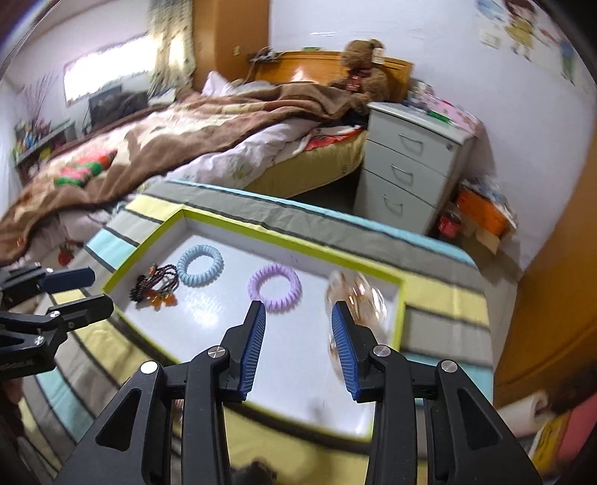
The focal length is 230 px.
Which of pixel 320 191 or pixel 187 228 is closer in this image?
pixel 187 228

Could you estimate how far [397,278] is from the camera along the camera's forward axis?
20.6 centimetres

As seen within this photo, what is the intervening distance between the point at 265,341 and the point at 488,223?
108.1cm

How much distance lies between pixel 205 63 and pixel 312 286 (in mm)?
2397

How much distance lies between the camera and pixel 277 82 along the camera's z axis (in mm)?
1555

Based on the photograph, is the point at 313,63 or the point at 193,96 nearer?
the point at 313,63

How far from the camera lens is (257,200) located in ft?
1.099

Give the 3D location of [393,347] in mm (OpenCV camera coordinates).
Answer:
(76, 76, 159)

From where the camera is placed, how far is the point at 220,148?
61.5cm

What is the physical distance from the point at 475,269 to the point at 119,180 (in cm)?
81.3

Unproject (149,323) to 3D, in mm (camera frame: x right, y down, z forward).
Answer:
(-147, 73, 187)

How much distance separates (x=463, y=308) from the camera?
0.213 metres

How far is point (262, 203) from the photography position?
330 mm

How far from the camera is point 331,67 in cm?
116.2

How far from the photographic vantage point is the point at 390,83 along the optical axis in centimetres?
90.7

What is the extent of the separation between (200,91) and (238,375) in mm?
2588

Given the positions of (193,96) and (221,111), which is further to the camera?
(193,96)
